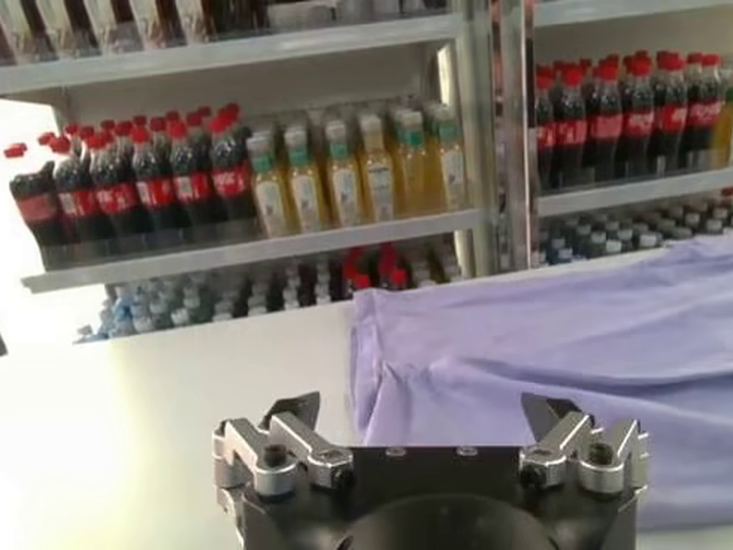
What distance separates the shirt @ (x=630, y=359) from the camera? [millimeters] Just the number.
324
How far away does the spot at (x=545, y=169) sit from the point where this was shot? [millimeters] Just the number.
989
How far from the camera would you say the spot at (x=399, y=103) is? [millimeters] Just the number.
1138
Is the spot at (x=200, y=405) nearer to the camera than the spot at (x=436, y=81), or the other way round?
spot at (x=200, y=405)
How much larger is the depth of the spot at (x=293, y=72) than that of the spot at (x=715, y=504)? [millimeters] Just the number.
996
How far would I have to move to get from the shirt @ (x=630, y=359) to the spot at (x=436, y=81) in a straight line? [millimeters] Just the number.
1084
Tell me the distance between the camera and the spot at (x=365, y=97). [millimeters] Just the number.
1251
